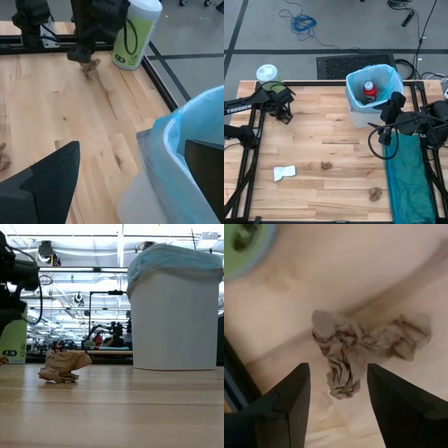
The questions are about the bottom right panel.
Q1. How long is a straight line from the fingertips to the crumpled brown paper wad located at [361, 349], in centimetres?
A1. 3.7 cm

